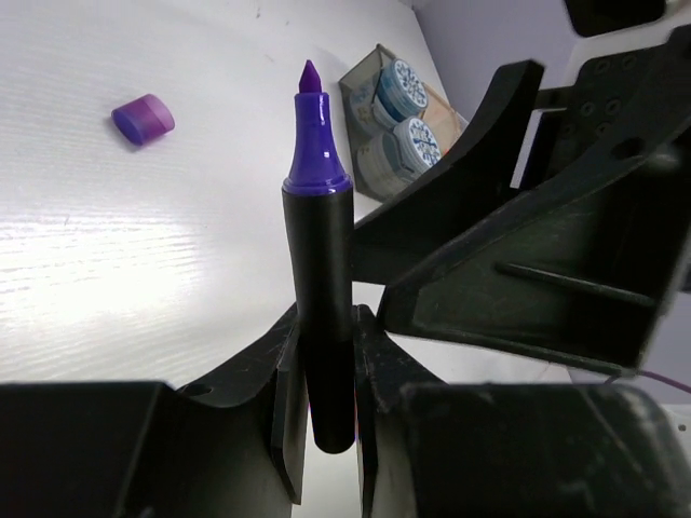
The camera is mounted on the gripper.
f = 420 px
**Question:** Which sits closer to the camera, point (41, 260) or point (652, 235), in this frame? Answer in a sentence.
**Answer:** From the camera's viewpoint, the closer of point (41, 260) and point (652, 235) is point (652, 235).

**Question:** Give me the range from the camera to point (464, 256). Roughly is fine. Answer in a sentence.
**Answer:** By my estimate, point (464, 256) is 4 in from the camera.

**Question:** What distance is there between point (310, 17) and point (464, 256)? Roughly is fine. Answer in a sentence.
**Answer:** Measured in 3D, the distance from point (310, 17) to point (464, 256) is 19 in.

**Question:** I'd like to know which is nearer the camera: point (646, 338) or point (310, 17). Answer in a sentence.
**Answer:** In the depth comparison of point (646, 338) and point (310, 17), the closer one is point (646, 338).

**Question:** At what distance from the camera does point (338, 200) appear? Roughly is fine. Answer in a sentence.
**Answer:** In this image, the depth of point (338, 200) is roughly 4 in.

